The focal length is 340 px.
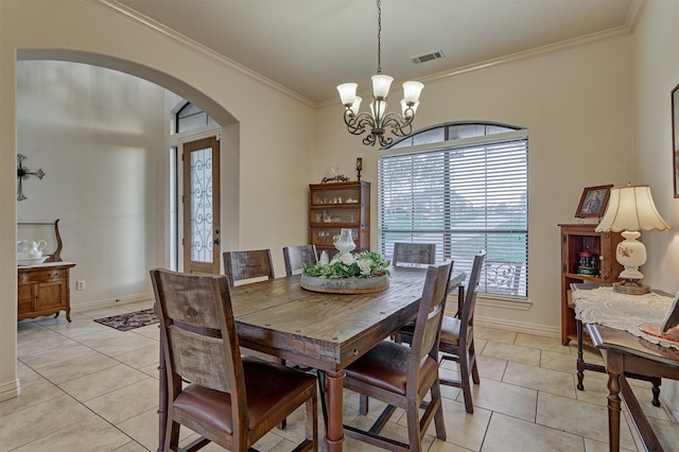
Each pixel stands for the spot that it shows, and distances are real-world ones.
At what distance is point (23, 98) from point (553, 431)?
19.9 ft

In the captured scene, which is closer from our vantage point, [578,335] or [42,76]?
[578,335]

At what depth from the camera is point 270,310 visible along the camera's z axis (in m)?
1.68

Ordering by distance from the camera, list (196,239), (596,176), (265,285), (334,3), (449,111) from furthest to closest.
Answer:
(196,239) → (449,111) → (596,176) → (334,3) → (265,285)

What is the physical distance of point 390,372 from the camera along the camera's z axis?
1.64 meters

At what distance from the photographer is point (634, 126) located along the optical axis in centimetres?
315

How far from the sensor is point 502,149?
3844 mm

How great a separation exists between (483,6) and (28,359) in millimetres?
4930

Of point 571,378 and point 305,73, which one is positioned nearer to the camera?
point 571,378

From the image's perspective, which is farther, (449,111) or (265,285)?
(449,111)

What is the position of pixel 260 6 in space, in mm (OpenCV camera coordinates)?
(-667, -1848, 2867)

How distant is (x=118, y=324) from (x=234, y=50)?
3368 mm

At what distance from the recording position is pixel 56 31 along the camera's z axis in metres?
2.49

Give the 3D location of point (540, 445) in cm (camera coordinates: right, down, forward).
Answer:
(108, 118, 183)

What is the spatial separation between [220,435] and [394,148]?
12.9ft

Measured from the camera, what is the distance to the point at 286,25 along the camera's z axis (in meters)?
3.15

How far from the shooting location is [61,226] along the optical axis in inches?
171

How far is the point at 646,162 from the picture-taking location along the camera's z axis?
109 inches

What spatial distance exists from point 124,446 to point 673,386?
3.22 m

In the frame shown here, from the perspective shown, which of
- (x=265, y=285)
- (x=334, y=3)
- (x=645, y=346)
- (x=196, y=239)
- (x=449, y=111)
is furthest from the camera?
(x=196, y=239)

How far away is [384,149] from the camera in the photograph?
15.1 feet

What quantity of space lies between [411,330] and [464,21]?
2736 mm

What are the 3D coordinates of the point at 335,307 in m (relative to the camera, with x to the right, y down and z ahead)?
(-0.02, 0.42, 1.76)
